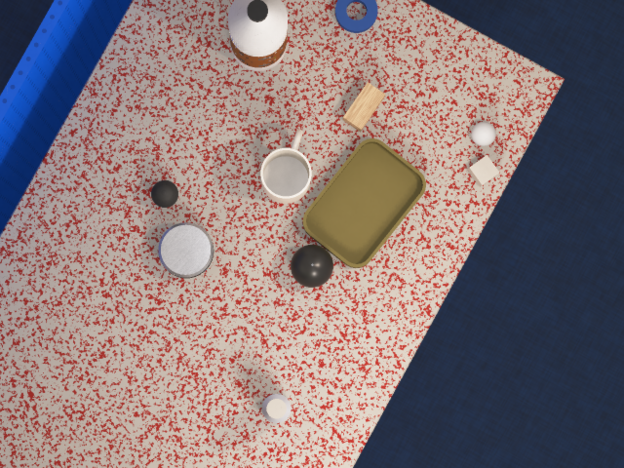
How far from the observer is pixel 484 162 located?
343.8cm

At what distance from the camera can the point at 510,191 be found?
427.1cm

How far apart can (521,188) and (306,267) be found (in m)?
0.983

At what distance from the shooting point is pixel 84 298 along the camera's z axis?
3.445m

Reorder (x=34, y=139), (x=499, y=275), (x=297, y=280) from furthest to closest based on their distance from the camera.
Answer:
(x=499, y=275), (x=34, y=139), (x=297, y=280)

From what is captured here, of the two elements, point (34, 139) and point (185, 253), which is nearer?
point (185, 253)

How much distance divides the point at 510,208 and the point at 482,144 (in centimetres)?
83.5

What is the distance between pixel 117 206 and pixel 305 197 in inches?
11.55

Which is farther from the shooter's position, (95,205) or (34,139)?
(34,139)

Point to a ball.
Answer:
(484, 134)

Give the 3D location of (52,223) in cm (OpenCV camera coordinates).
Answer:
(-40.4, -1.6, 345.2)

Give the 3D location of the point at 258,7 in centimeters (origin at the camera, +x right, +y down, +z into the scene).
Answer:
(-7.6, -32.4, 316.8)

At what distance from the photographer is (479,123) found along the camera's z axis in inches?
135.78

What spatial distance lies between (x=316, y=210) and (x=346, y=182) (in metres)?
0.064

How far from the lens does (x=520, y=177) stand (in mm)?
4273

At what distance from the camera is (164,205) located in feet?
11.238

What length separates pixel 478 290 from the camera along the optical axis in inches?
167.60

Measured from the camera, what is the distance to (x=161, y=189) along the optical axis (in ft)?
11.211
